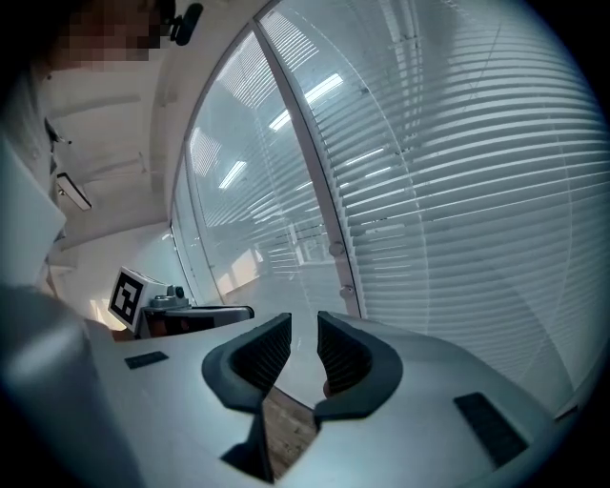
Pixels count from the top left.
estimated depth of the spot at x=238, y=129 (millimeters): 463
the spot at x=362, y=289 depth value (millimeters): 324
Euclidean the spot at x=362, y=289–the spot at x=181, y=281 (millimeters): 4311
